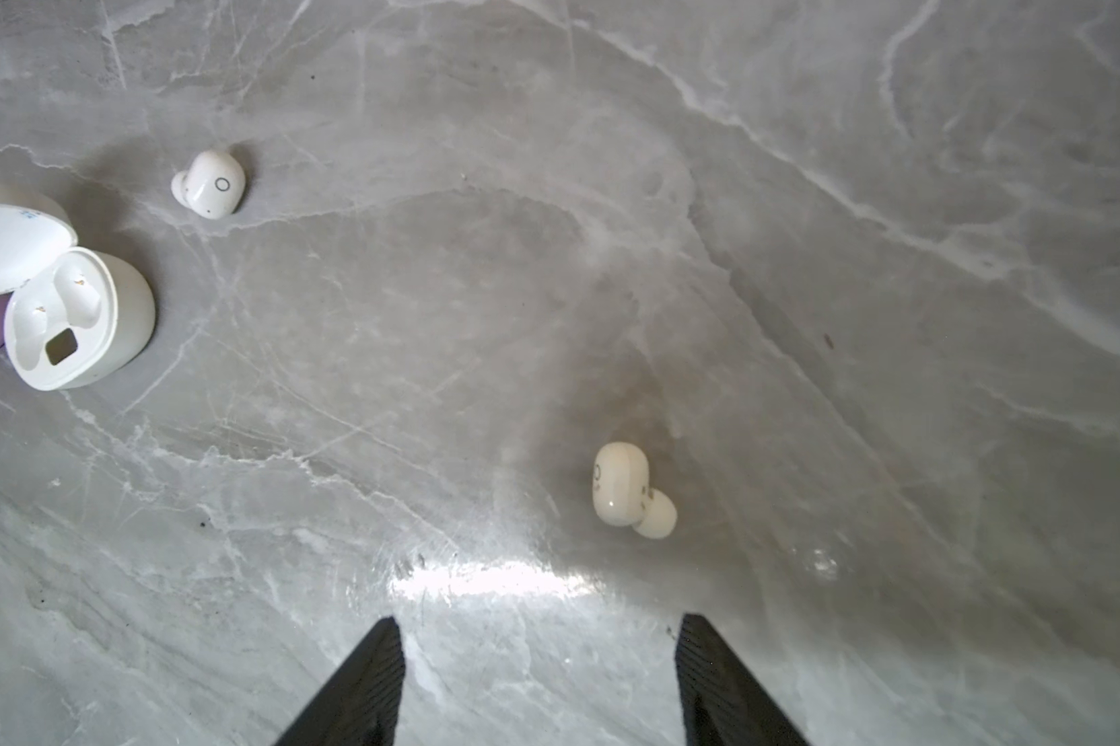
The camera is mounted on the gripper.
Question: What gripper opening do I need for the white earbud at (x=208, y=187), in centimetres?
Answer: Approximately 2 cm.

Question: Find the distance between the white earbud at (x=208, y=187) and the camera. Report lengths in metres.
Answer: Its depth is about 0.15 m.

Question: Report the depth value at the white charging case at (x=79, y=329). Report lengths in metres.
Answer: 0.16 m or so.

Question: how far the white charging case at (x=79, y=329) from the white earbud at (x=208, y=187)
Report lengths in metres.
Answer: Just about 0.07 m.

